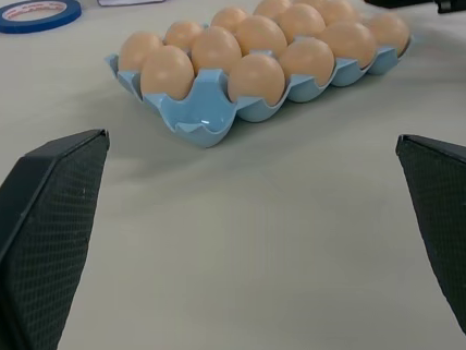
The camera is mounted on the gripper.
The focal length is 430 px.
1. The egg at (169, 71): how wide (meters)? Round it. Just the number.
0.04
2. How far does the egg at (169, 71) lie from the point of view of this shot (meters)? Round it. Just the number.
0.31
